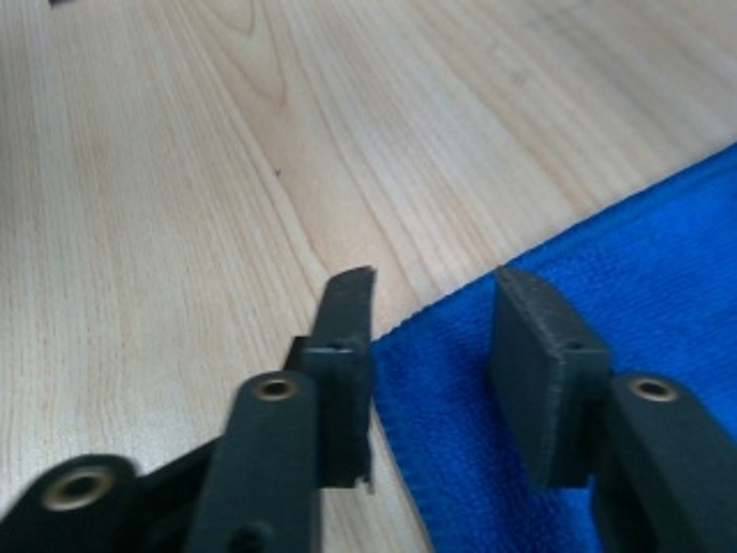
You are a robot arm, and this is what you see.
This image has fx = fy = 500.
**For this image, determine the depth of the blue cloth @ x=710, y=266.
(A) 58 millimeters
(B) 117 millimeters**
(B)

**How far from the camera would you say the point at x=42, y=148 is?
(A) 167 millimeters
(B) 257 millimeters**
(A)

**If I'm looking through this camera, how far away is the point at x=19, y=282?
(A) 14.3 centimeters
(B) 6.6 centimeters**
(A)

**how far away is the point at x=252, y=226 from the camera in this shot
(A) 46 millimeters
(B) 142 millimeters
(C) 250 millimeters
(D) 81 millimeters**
(B)

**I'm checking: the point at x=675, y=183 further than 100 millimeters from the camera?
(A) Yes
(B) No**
(A)

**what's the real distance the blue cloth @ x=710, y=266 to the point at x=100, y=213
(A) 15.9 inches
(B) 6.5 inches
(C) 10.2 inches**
(B)

